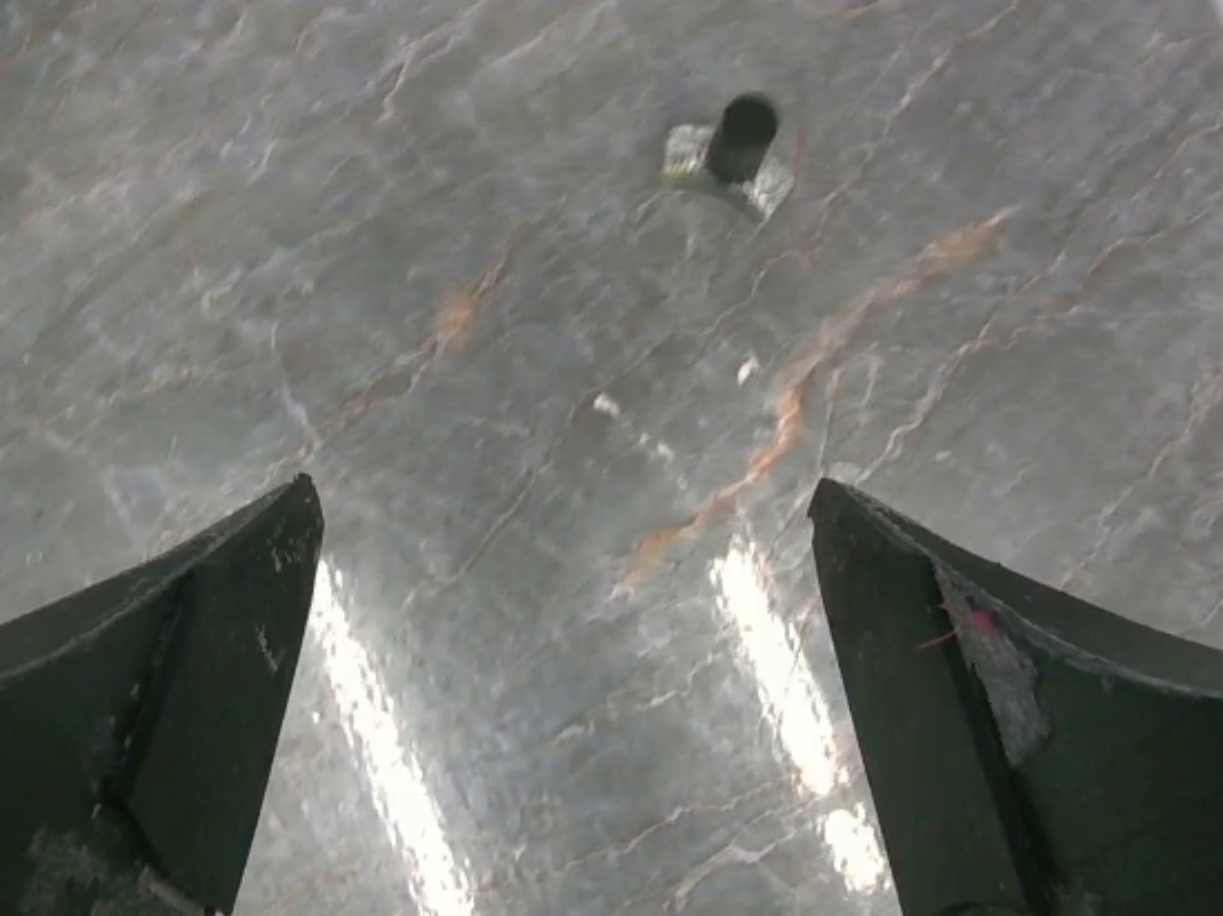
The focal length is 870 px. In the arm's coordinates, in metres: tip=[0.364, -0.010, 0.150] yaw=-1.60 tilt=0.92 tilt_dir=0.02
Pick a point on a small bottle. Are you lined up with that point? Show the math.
Small bottle: at (730, 147)
Where the gripper would land if it went straight down: (596, 470)
Error right in the image ≈ 0.040 m
Error up in the image ≈ 0.090 m
Image right, in the arm's axes = (cos(yaw), sin(yaw)) = (cos(-1.60), sin(-1.60)) = (-0.029, -1.000)
Image up, in the arm's axes = (-sin(yaw), cos(yaw)) = (1.000, -0.029)
Move = error right × image right + error up × image up = 0.040 × (-0.029, -1.000) + 0.090 × (1.000, -0.029) = (0.089, -0.043) m
Target = tip + move = (0.364, -0.010) + (0.089, -0.043) = (0.453, -0.053) m
Length of the move = √(0.089² + (-0.043)²) = 0.099 m
Lined up (within 0.02 m)? 0.099 ≥ 0.02, so no
